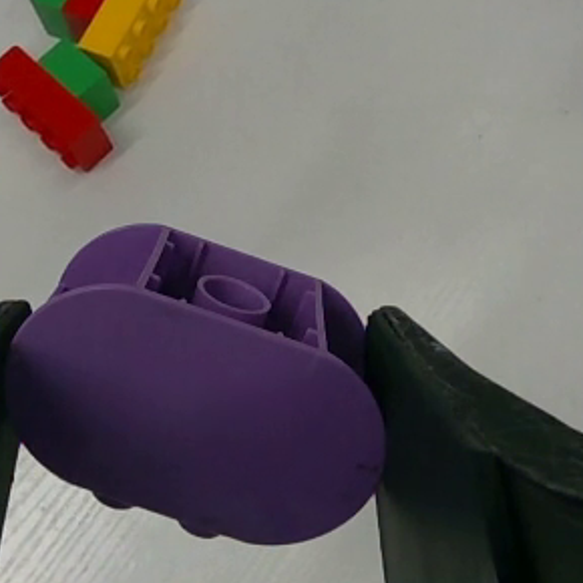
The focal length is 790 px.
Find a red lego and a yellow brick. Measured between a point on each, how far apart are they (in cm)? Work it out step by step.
Red lego: pixel (69, 127), depth ≈ 36.6 cm
Yellow brick: pixel (131, 21), depth ≈ 38.3 cm
Offset in the image plane ≈ 6.1 cm
Depth offset = 38.3 - 36.6 = 1.7 cm
Straight-line distance = sqrt(offset in the image plane^2 + depth offset^2) = sqrt(6.1^2 + 1.7^2) = 6.3 cm
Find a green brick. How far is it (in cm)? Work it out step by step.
Location: (87, 81)
Opposite edges: (52, 47), (115, 110)
Size in pixels = sqrt((115 - 52)^2 + (110 - 47)^2) = 89 px
Physical size ≈ 4.2 cm
Depth = focal length * physical size / size in pixels = 790 * 4.2 / 89 = 37.3 cm
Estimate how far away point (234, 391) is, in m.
0.119
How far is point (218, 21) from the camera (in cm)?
41.4
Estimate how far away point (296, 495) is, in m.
0.122
